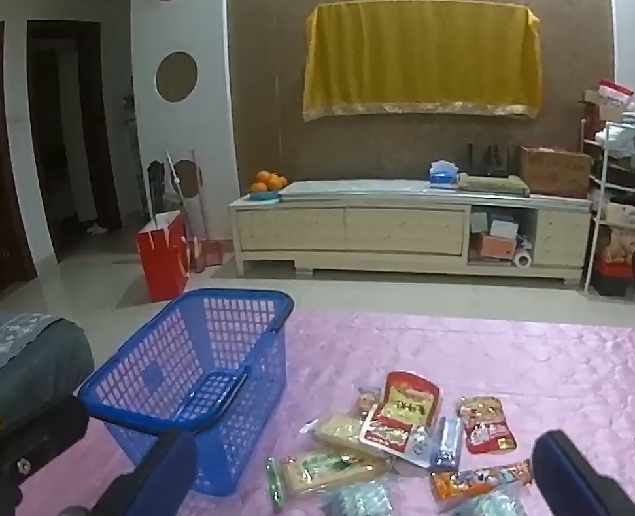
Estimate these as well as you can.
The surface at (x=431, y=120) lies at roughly 1.89m from the camera.
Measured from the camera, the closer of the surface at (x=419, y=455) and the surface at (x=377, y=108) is the surface at (x=419, y=455).
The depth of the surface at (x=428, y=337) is 0.62m.
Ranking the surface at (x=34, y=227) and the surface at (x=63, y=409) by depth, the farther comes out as the surface at (x=34, y=227).
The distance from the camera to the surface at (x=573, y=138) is 1.70m.
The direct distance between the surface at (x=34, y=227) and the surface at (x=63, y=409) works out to 3.27m.
